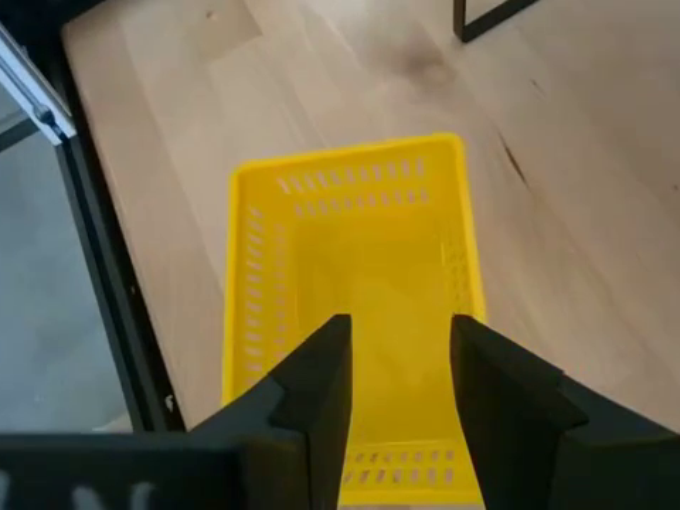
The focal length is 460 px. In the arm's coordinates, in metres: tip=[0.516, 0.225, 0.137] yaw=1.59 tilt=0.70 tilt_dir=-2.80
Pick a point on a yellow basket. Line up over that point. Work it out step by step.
Yellow basket: pixel (353, 231)
Where the gripper would land: (450, 367)
Gap right in the image ~ -0.050 m
Gap up in the image ~ 0.075 m
Image right, in the arm's axes = (cos(yaw), sin(yaw)) = (cos(1.59), sin(1.59)) = (-0.019, 1.000)
Image up, in the arm's axes = (-sin(yaw), cos(yaw)) = (-1.000, -0.019)
Move = gap right * image right + gap up * image up = -0.050 * (-0.019, 1.000) + 0.075 * (-1.000, -0.019) = (-0.074, -0.051) m
Goal = tip + move = (0.516, 0.225) + (-0.074, -0.051) = (0.442, 0.174) m
Length of the move = sqrt((-0.074)**2 + (-0.051)**2) = 0.090 m
Lined up before the move (within 0.02 m)? 0.090 >= 0.02, so no
